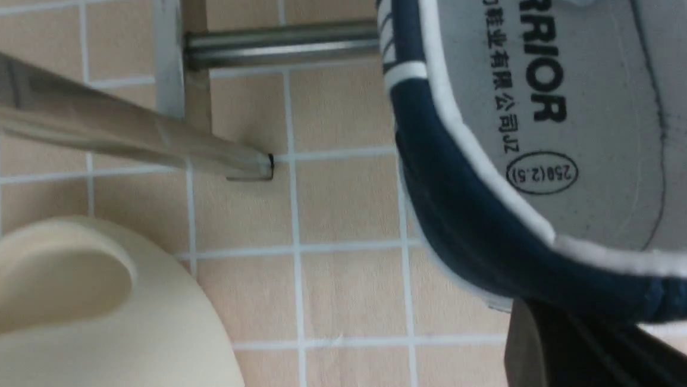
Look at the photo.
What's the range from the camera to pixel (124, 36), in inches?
10.1 in
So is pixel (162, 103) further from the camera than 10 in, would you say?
no
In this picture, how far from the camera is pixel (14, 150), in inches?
10.3 in
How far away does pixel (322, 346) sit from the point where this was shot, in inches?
9.5 in
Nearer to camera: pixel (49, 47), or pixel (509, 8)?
pixel (509, 8)
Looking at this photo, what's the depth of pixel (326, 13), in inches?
9.7 in
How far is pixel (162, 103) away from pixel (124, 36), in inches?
4.2 in
